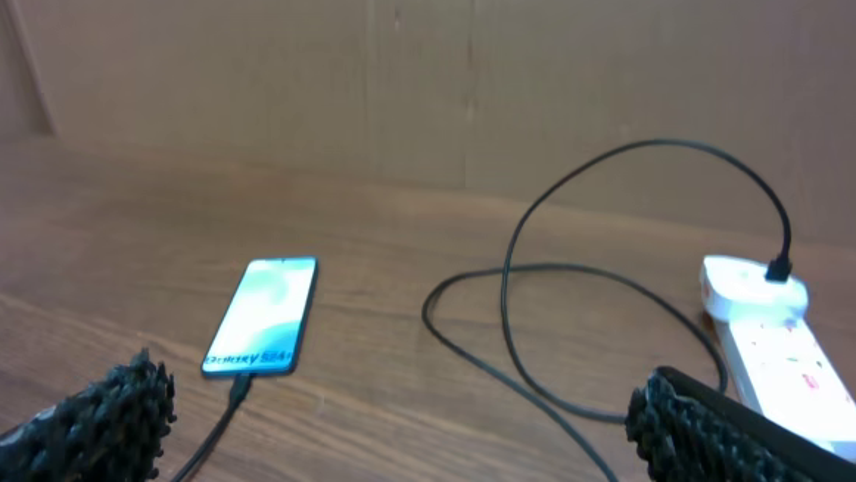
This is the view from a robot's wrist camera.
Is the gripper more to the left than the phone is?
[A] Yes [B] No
B
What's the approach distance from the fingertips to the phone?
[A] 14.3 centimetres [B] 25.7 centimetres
B
